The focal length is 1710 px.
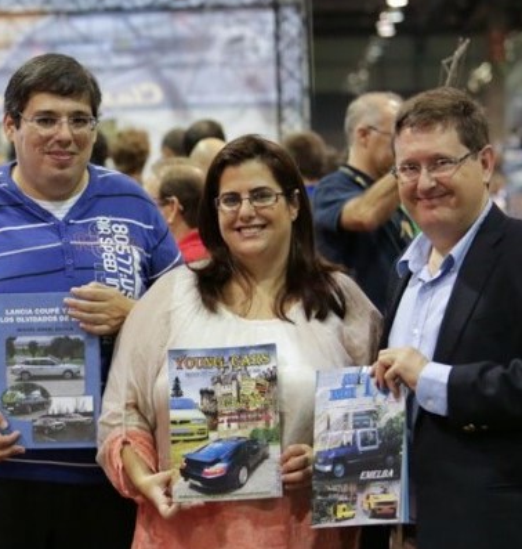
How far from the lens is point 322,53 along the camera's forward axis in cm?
5365

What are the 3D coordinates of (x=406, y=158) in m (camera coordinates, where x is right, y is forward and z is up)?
(0.28, 3.28, 0.22)

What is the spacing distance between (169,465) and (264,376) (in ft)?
1.02

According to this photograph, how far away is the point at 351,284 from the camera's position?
3597 millimetres

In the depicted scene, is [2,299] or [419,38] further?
[419,38]

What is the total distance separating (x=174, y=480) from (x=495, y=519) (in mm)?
621

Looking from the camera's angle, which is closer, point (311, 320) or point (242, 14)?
point (311, 320)

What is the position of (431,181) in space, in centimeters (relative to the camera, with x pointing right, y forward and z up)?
(32, 327, 18)

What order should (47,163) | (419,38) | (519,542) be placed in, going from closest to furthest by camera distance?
(519,542) < (47,163) < (419,38)

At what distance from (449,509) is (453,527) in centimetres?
3

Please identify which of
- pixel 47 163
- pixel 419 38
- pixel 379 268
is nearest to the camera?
pixel 47 163

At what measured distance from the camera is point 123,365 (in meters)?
3.52

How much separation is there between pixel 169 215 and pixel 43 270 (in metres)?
2.24

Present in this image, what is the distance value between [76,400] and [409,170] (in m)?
0.94

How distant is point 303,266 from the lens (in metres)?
3.53

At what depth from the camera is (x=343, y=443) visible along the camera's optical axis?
3.25 m

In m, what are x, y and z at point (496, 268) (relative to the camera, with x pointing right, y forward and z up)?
(0.44, 3.23, 0.01)

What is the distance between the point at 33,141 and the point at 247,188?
0.61m

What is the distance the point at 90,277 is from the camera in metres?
3.82

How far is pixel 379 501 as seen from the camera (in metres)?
3.25

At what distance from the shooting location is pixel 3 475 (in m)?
3.80

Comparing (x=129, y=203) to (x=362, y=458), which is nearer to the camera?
(x=362, y=458)

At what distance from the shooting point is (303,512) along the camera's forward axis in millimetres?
3398
